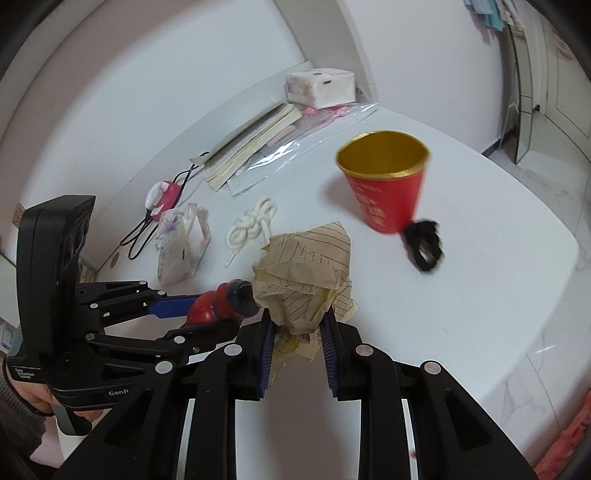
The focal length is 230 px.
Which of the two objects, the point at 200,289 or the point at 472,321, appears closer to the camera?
the point at 472,321

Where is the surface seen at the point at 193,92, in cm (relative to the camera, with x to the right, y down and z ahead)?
(-20.9, -32.5, 35.4)

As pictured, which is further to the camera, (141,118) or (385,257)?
(141,118)

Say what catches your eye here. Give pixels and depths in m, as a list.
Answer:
- crumpled paper [307, 266]: 0.105 m

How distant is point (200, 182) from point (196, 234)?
188mm

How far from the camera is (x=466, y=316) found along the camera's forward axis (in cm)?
13.6

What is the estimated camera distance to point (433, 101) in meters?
0.582

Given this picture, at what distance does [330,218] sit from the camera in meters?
0.243

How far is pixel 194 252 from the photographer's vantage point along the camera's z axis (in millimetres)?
287

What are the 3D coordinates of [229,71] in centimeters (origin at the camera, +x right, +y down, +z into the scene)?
(-13.5, -37.3, 35.2)

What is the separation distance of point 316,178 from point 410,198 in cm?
15.1

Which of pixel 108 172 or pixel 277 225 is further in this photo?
pixel 108 172

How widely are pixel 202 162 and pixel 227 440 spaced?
1.386ft

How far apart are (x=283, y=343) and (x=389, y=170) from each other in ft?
0.559

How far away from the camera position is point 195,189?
421 millimetres

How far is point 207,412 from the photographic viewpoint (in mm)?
48

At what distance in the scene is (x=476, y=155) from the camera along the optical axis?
201mm

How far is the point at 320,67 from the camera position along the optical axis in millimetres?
366
